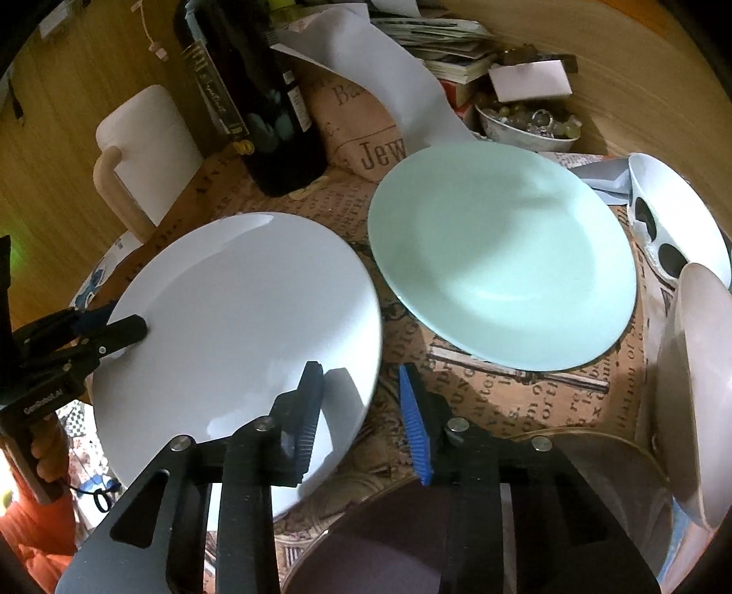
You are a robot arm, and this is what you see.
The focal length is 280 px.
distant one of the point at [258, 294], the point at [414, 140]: The point at [414, 140].
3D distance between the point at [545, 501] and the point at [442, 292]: 5 in.
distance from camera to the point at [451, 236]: 7 in.
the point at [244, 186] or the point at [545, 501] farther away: The point at [244, 186].
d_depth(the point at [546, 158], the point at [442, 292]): 1 in.
